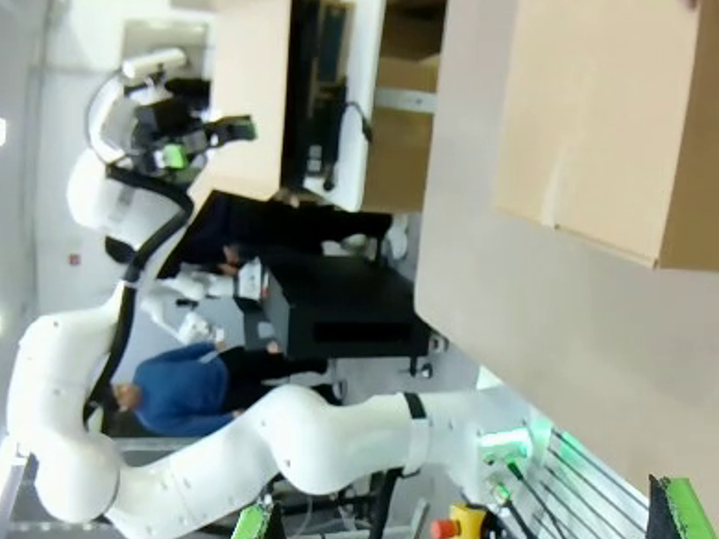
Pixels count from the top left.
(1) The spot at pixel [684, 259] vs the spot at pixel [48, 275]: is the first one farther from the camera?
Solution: No
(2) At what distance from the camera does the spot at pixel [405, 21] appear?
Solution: About 2.91 meters from the camera.
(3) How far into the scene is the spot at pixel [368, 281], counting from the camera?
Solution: 3.22 meters from the camera.
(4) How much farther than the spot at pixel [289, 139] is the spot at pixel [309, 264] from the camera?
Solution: By about 1.54 meters.
